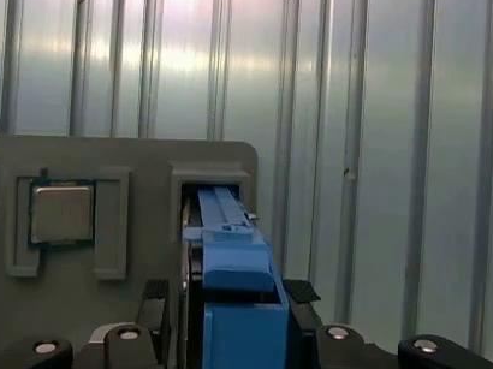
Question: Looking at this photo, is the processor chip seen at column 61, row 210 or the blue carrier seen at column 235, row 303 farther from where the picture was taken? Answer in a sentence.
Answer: Depth comparison of the processor chip seen at column 61, row 210 and the blue carrier seen at column 235, row 303: the farther is the processor chip.

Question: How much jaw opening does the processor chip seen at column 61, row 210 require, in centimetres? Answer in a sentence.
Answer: A grasp on the processor chip seen at column 61, row 210 requires a jaw opening of about 3.2 centimetres.

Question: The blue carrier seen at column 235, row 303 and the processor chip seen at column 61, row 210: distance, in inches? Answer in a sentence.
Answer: Measured point to point, the blue carrier seen at column 235, row 303 and the processor chip seen at column 61, row 210 are 6.4 inches apart.

